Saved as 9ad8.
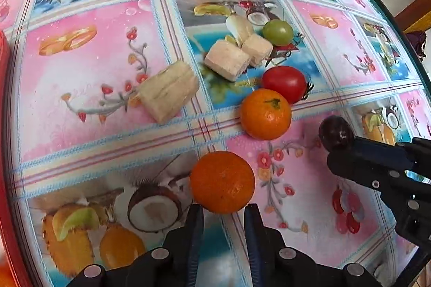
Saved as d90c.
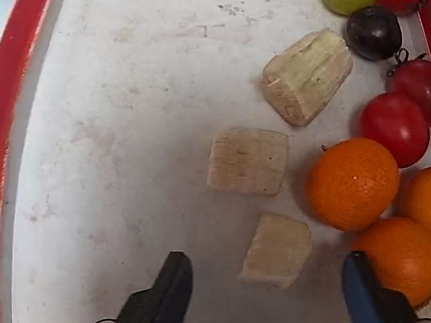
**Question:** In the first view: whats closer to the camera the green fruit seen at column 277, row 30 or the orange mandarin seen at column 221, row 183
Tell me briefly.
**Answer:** the orange mandarin

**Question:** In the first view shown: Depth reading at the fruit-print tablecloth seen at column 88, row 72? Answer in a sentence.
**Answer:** I'd say 5.4 inches.

